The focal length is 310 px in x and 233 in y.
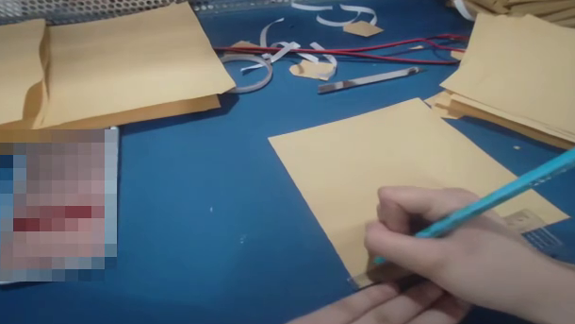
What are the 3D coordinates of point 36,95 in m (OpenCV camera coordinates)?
(-0.275, -0.095, 0.304)

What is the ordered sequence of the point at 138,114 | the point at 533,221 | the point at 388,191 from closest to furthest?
the point at 388,191
the point at 533,221
the point at 138,114

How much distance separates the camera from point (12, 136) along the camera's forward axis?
0.256 meters

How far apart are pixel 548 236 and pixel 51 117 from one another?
0.452 metres

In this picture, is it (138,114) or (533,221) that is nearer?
(533,221)

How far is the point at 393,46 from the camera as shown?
0.385m

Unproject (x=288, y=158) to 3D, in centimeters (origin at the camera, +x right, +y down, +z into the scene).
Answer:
(0.0, -0.6, 27.9)

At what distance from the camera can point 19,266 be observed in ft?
0.765

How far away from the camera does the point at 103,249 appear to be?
23.5 centimetres

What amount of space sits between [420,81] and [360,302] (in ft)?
0.956

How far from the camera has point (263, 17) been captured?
0.432 metres

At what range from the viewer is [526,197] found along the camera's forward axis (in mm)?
272

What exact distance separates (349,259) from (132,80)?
320 millimetres

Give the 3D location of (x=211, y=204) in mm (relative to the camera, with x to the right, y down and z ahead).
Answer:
(-63, 45, 255)

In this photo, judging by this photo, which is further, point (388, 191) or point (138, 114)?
point (138, 114)

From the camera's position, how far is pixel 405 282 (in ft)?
0.733

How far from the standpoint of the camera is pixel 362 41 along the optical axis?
396 millimetres

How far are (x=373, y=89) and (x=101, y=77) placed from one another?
314 millimetres

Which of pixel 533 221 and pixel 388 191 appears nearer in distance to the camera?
pixel 388 191

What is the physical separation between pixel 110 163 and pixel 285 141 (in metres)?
0.161

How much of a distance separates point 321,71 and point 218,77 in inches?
4.90

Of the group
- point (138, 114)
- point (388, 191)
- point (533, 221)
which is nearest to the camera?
point (388, 191)

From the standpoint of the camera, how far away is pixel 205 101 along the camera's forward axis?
1.004 ft
